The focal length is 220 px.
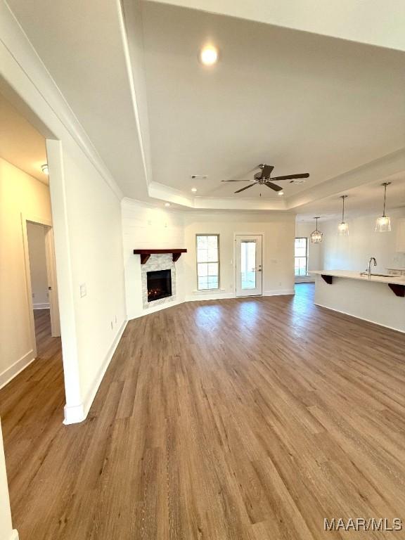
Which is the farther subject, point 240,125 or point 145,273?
point 145,273

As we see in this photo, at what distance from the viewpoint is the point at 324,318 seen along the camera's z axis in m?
4.85

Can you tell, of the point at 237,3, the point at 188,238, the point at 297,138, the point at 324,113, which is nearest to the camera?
the point at 237,3

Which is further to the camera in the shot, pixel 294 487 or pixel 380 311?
pixel 380 311

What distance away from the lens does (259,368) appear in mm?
2848

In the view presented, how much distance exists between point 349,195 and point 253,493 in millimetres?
5649

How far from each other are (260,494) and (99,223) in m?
3.12

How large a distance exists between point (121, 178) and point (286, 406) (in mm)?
3812

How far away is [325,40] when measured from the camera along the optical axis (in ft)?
4.95

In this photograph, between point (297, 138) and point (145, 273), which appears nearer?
point (297, 138)

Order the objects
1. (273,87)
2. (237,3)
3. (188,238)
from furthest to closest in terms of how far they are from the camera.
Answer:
(188,238) → (273,87) → (237,3)

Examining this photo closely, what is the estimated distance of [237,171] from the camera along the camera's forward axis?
164 inches

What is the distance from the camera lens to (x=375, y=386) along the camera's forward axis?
2432 millimetres

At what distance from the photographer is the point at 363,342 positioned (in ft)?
11.9

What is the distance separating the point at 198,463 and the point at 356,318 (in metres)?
4.67

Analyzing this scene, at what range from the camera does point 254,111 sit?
238 centimetres

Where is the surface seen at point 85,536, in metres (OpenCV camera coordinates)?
(-0.62, 1.41, 1.18)

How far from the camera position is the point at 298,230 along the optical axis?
1001cm

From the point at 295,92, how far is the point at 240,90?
525mm

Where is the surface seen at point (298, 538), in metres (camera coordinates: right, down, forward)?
(0.50, 1.39, 1.15)

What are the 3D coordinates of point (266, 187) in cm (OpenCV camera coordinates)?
(155, -202, 545)

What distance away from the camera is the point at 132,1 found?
50.7 inches

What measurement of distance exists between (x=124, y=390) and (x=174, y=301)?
390cm
